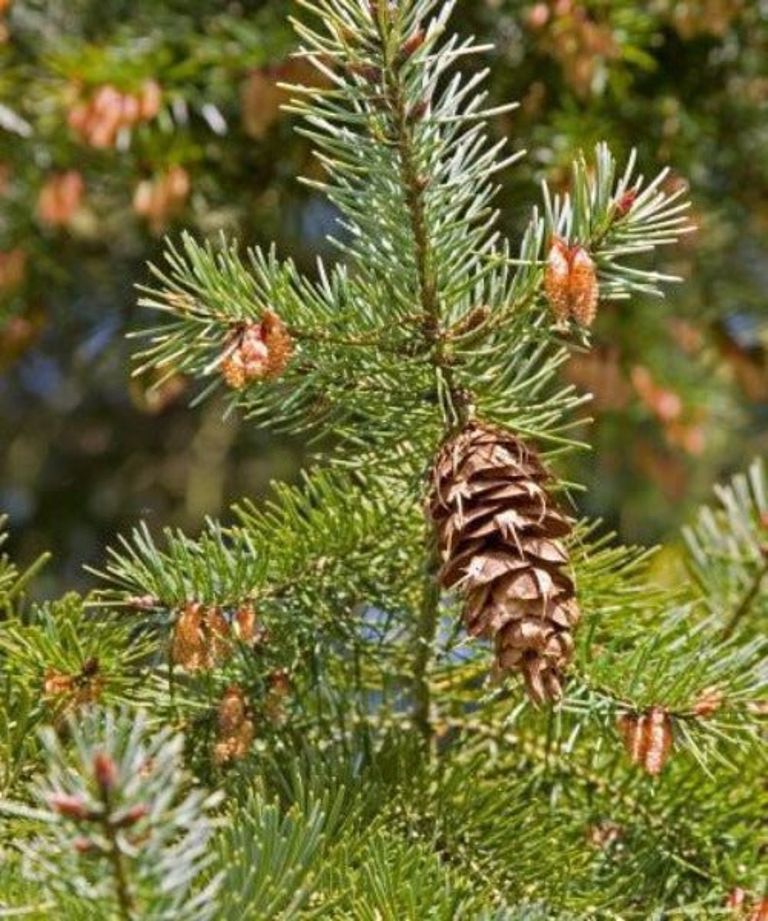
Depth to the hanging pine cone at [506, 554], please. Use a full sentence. The range from the camera to the hanging pine cone at [506, 554] is 58.7 cm.
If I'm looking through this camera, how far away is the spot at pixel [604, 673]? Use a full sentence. Looking through the camera, the spot at pixel [604, 673] is about 60.5 cm away.
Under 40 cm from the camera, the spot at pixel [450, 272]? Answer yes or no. no
